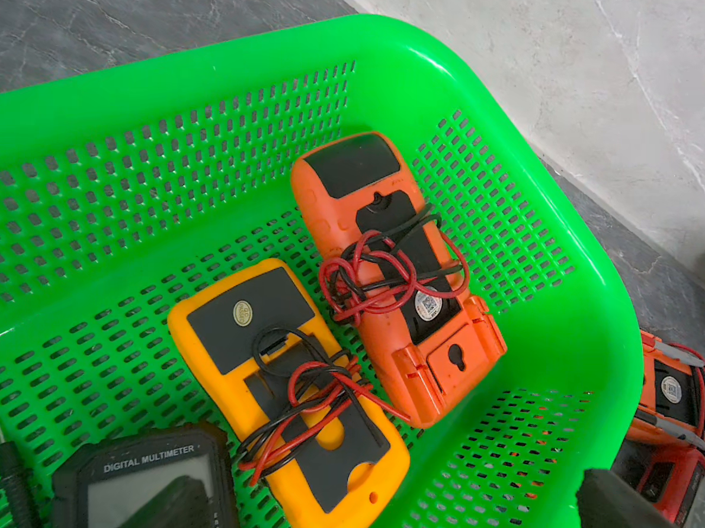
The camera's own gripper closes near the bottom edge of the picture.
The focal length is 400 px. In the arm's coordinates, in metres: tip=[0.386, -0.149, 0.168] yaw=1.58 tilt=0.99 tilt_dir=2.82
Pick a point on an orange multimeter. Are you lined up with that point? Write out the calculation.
Orange multimeter: pixel (428, 328)
Going straight down, the gripper lands at: (290, 489)
Error right in the image ~ 0.075 m
Error up in the image ~ 0.082 m
Image right, in the arm's axes = (cos(yaw), sin(yaw)) = (cos(1.58), sin(1.58)) = (-0.009, 1.000)
Image up, in the arm's axes = (-sin(yaw), cos(yaw)) = (-1.000, -0.009)
Move = error right * image right + error up * image up = 0.075 * (-0.009, 1.000) + 0.082 * (-1.000, -0.009) = (-0.083, 0.074) m
Target = tip + move = (0.386, -0.149) + (-0.083, 0.074) = (0.303, -0.075) m
Distance to move = sqrt((-0.083)**2 + 0.074**2) = 0.111 m
Lined up (within 0.02 m)? 0.111 >= 0.02, so no
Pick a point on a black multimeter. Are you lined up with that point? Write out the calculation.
Black multimeter: pixel (115, 474)
Going straight down, the gripper lands at: (290, 489)
Error right in the image ~ -0.070 m
Error up in the image ~ 0.006 m
Image right, in the arm's axes = (cos(yaw), sin(yaw)) = (cos(1.58), sin(1.58)) = (-0.009, 1.000)
Image up, in the arm's axes = (-sin(yaw), cos(yaw)) = (-1.000, -0.009)
Move = error right * image right + error up * image up = -0.070 * (-0.009, 1.000) + 0.006 * (-1.000, -0.009) = (-0.005, -0.070) m
Target = tip + move = (0.386, -0.149) + (-0.005, -0.070) = (0.381, -0.219) m
Distance to move = sqrt((-0.005)**2 + (-0.070)**2) = 0.070 m
Lined up (within 0.02 m)? 0.070 >= 0.02, so no
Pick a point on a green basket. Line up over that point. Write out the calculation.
Green basket: pixel (33, 215)
Going straight down, the gripper lands at: (290, 489)
Error right in the image ~ -0.122 m
Error up in the image ~ 0.098 m
Image right, in the arm's axes = (cos(yaw), sin(yaw)) = (cos(1.58), sin(1.58)) = (-0.009, 1.000)
Image up, in the arm's axes = (-sin(yaw), cos(yaw)) = (-1.000, -0.009)
Move = error right * image right + error up * image up = -0.122 * (-0.009, 1.000) + 0.098 * (-1.000, -0.009) = (-0.097, -0.123) m
Target = tip + move = (0.386, -0.149) + (-0.097, -0.123) = (0.289, -0.272) m
Distance to move = sqrt((-0.097)**2 + (-0.123)**2) = 0.157 m
Already lined up (within 0.02 m)? 0.157 >= 0.02, so no
